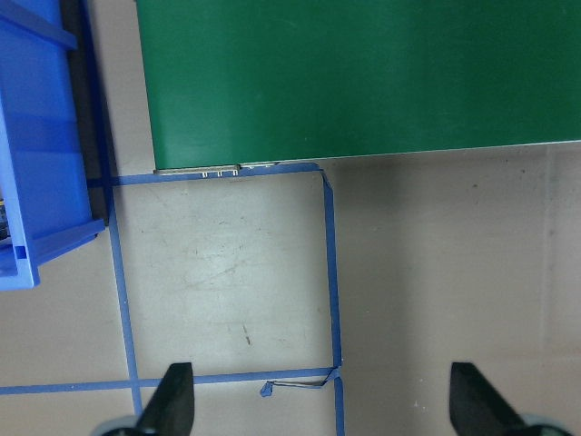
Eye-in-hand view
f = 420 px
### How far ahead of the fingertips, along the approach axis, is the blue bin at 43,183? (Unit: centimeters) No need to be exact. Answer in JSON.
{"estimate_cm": 22}

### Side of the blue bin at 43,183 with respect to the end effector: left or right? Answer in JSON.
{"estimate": "left"}

